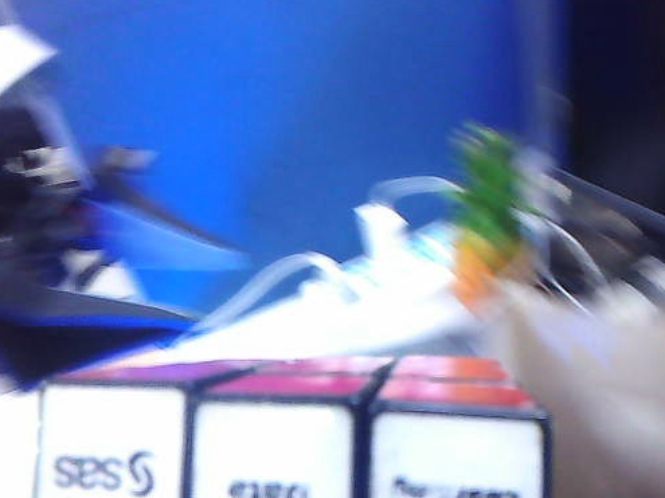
(1) Does the camera see the surface at <191, 185> at a greater distance than the surface at <94, 206>?
Solution: yes
(2) Does the camera see the surface at <368, 78> at a greater distance than the surface at <101, 235>?
Solution: yes
(3) Does the camera see the surface at <124, 136> at a greater distance than the surface at <477, 67>?
Solution: no
